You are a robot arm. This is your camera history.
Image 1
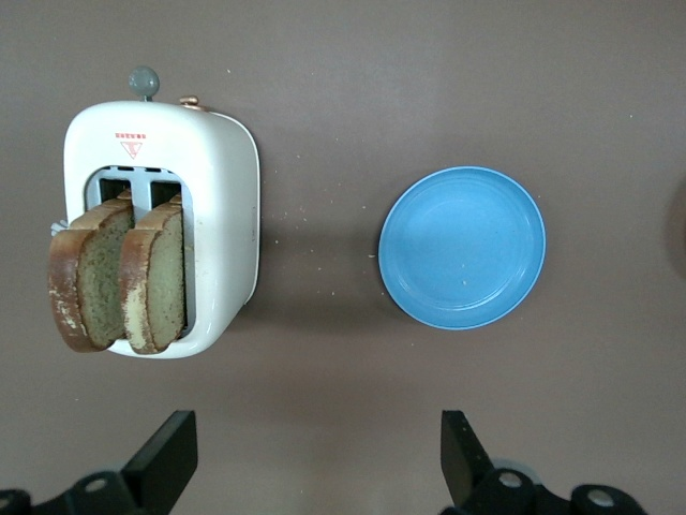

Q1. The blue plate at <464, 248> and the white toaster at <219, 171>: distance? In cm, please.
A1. 30.7 cm.

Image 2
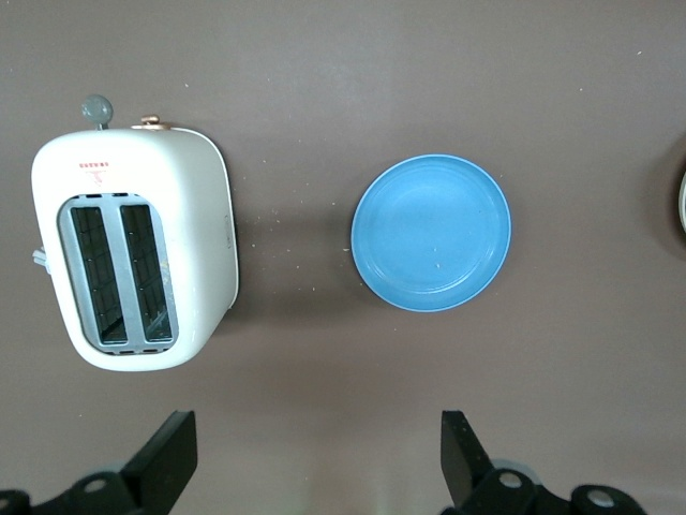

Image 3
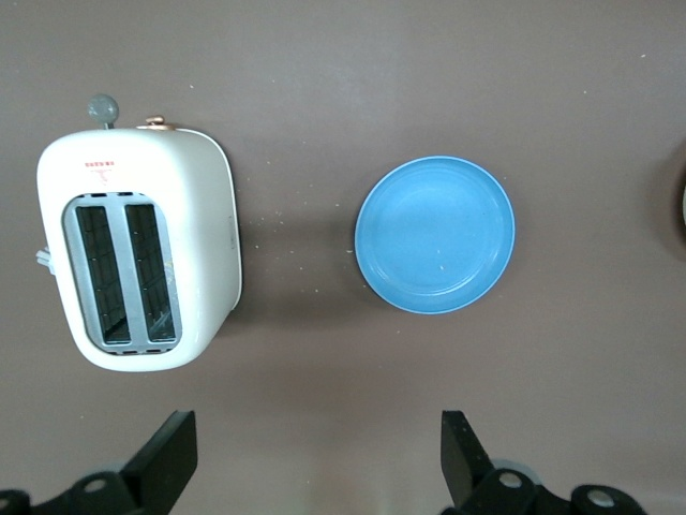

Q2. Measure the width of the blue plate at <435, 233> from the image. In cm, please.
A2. 20.0 cm.

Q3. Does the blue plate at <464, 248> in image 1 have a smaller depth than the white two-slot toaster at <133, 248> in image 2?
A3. No.

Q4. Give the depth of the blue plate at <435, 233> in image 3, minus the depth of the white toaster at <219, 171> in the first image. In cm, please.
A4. 18.6 cm.

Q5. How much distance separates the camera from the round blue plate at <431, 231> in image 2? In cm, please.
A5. 52.9 cm.

